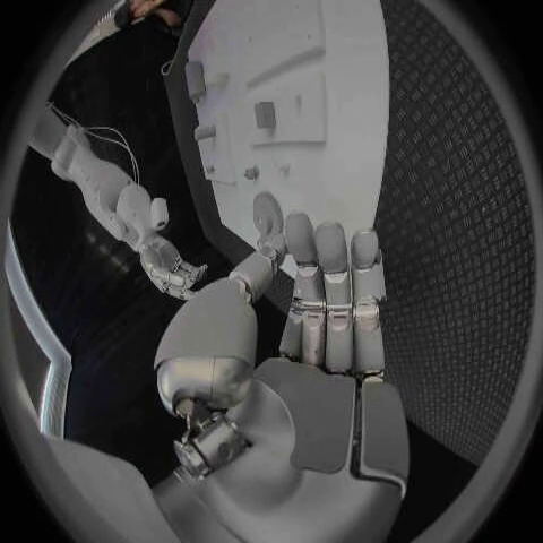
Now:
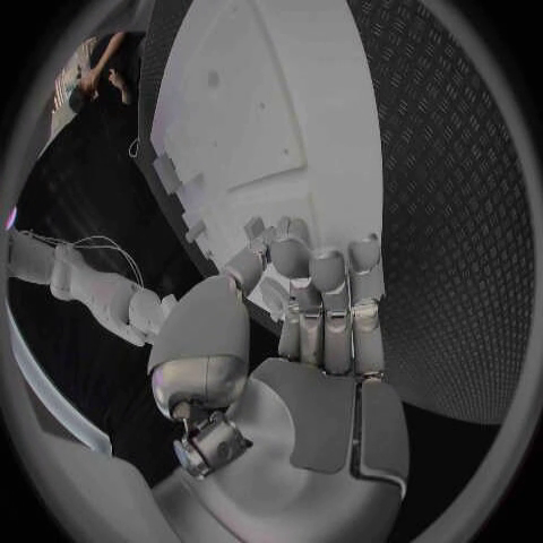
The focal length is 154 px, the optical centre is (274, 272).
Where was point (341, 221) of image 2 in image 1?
[351, 103]
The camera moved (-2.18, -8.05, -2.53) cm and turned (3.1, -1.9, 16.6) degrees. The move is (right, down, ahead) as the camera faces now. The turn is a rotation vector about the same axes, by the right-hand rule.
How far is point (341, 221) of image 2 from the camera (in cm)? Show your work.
In image 1: (351, 103)
Lens distortion: too large to triangulate
Estimated depth ≈ 11.1 cm
